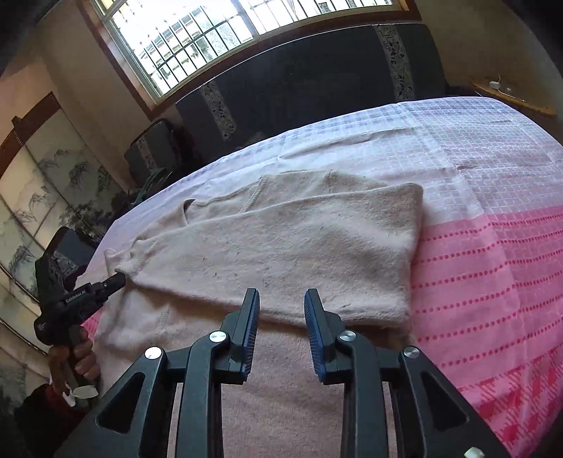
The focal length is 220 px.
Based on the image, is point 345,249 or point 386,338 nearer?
point 386,338

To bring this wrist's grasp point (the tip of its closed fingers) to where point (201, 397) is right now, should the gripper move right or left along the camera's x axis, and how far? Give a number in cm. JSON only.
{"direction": "left", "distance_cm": 2.4}

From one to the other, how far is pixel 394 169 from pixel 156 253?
1.113ft

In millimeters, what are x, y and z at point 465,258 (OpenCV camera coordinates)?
(141, 14, 120)

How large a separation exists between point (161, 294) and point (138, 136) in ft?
5.368

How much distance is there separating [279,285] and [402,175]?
171mm

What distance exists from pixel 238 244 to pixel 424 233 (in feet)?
0.590

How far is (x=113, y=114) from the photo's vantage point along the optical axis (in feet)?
3.824

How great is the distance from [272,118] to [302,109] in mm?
184

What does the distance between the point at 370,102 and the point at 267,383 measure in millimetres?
1122

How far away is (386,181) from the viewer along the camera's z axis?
205 mm

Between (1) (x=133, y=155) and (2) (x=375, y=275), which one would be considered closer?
(2) (x=375, y=275)

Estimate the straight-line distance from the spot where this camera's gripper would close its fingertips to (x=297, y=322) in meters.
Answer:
0.029

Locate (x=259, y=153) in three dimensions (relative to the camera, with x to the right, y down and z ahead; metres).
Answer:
(-0.038, -0.158, 0.378)

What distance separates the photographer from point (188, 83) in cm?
105.7

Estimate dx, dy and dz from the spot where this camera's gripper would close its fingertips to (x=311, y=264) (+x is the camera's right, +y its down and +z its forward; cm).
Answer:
(2.4, -1.7, 4.3)

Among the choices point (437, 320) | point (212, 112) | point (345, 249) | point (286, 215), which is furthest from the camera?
point (212, 112)

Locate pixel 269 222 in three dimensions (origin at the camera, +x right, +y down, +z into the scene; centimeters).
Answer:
(-1.2, -1.8, 22.6)

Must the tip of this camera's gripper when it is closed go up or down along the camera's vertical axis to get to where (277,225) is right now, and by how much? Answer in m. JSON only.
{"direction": "up", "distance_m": 0.051}

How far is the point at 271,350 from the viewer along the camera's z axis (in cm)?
14.3

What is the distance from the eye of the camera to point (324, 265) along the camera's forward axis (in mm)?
164

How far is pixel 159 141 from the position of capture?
123.7 centimetres

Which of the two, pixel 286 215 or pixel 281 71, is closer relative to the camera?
pixel 286 215

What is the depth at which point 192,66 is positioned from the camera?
1.133 metres

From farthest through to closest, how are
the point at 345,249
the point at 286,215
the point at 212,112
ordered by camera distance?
the point at 212,112, the point at 286,215, the point at 345,249

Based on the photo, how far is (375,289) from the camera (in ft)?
0.411

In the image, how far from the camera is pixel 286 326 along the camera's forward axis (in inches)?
5.95
